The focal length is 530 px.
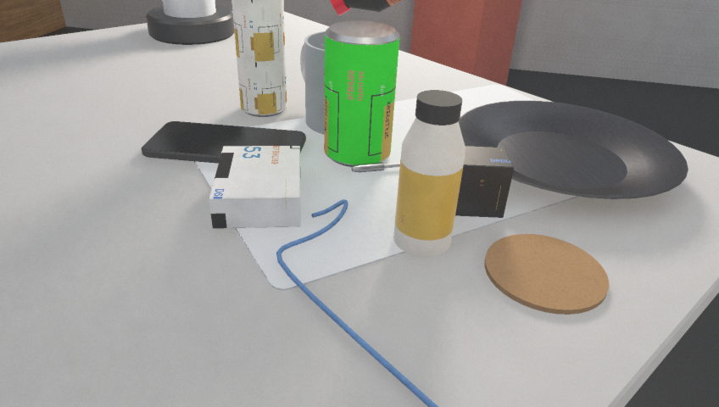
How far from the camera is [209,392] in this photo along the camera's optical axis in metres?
0.288

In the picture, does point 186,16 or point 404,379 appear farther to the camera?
point 186,16

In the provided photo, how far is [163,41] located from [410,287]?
658mm

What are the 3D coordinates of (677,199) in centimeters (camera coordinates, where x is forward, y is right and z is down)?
(48.3, 28.8, -0.3)

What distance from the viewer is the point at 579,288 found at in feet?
1.202

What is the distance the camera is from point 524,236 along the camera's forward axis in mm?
418

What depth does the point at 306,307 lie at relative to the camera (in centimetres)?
34.6

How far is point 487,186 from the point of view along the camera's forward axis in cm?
42.7

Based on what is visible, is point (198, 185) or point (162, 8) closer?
point (198, 185)

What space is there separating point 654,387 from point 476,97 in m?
1.136

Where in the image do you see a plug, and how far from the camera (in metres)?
(373, 167), 0.498 metres

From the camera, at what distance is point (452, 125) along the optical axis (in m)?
0.351

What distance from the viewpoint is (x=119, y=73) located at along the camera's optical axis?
2.327 feet

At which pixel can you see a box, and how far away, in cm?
(257,187), 41.3 cm

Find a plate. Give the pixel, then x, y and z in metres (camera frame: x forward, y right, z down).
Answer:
[576,149], at (0.552, 0.224, -0.056)

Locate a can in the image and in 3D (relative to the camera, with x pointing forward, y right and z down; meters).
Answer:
[359,91], at (0.464, 0.000, -0.098)

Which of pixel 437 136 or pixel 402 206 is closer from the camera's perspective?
pixel 437 136

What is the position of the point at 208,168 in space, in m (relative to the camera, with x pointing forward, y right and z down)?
(0.495, -0.140, -0.033)

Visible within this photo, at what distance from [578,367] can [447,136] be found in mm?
161

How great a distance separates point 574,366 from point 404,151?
0.170 metres

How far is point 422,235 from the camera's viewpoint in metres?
0.384
